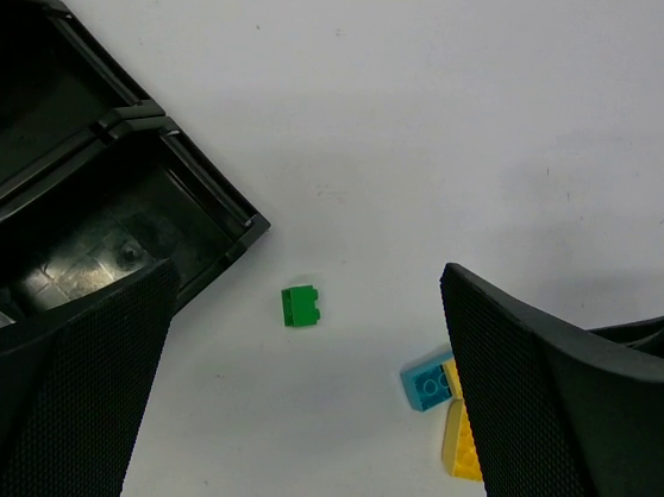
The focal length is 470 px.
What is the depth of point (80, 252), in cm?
35.2
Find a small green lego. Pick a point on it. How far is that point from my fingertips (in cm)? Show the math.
Where the fingertips would meet: at (306, 270), depth ≈ 14.9 cm
Small green lego: at (299, 300), depth ≈ 36.7 cm
Ahead = object depth − fingertip depth = 36.7 − 14.9 = 21.8 cm
Right of the fingertips ≈ -1.5 cm
Down from the fingertips ≈ 5.0 cm
Distance = √(ahead² + right² + down²) = √(21.8² + (-1.5)² + 5.0²) = 22.4 cm
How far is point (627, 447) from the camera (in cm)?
5.9
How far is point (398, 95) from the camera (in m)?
0.47
